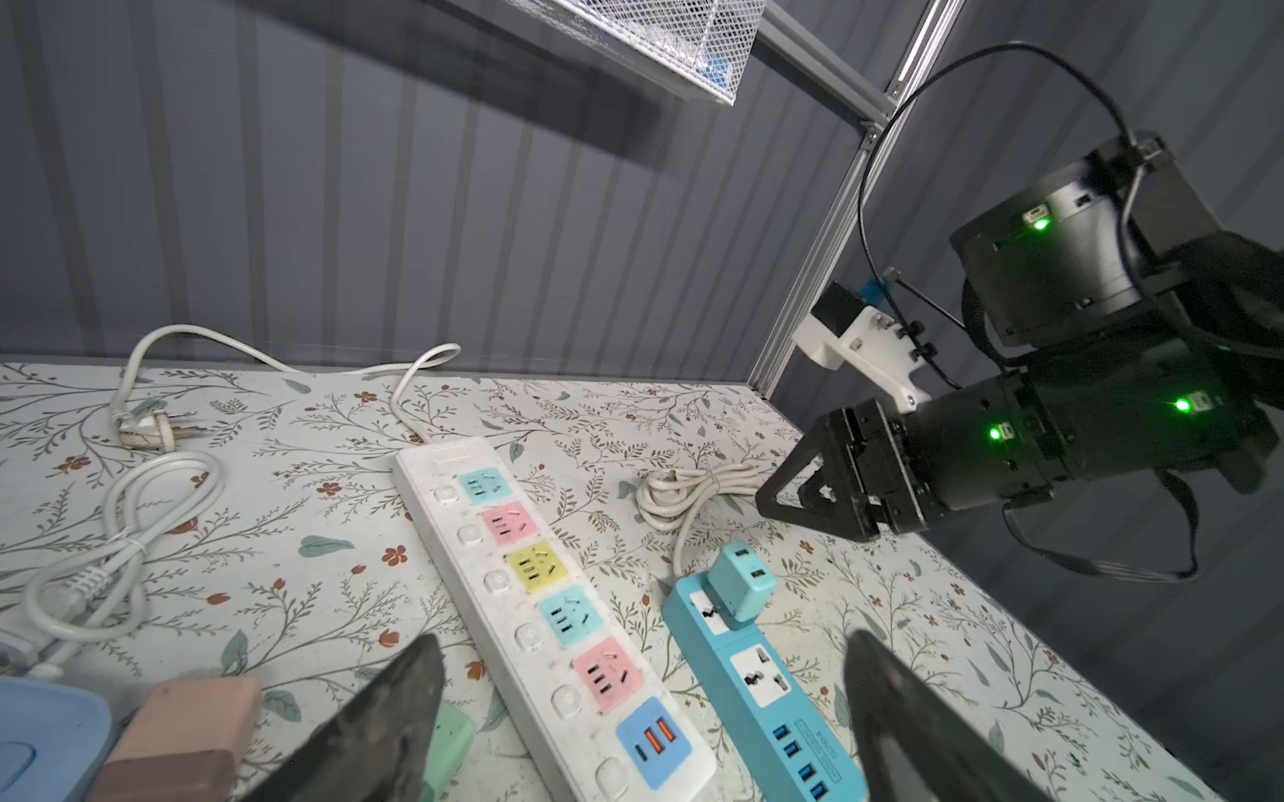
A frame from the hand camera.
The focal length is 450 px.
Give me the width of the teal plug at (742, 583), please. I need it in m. 0.046 m
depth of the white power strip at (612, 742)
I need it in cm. 24.4 cm
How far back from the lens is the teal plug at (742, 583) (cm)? 31.8 cm
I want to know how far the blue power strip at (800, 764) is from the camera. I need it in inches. 10.5 in
